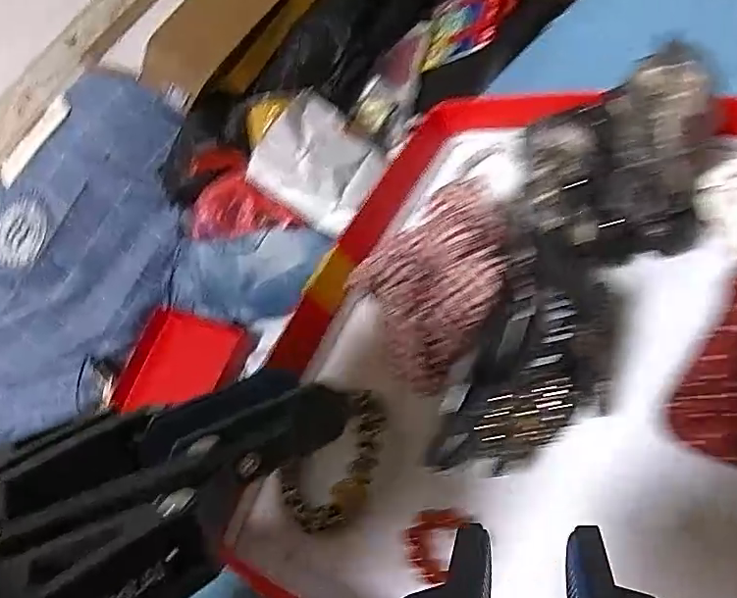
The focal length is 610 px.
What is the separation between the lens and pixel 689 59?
0.196 meters

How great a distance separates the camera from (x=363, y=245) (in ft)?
1.034

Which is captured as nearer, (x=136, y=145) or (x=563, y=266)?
(x=563, y=266)

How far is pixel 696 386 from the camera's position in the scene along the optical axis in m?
0.164

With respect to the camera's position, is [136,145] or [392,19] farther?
[136,145]

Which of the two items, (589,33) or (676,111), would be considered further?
(589,33)

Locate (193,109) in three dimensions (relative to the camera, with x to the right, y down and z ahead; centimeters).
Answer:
(-34.2, -35.8, 107.3)

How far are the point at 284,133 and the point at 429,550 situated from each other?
2.477ft

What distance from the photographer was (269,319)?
0.947 meters

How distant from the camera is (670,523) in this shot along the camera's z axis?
0.162 meters

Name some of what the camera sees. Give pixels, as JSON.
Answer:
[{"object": "red bead bracelet", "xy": [431, 544]}, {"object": "brown bead bracelet", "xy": [344, 491]}]

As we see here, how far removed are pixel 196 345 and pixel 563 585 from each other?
34.81 inches

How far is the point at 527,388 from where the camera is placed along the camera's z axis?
0.637 feet

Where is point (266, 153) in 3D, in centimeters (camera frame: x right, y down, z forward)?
(-15.7, -21.5, 87.1)

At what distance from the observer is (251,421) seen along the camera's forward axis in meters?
0.157

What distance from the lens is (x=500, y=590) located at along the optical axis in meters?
0.181

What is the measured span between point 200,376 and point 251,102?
1.420 ft

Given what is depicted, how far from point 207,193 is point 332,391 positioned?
0.890 metres
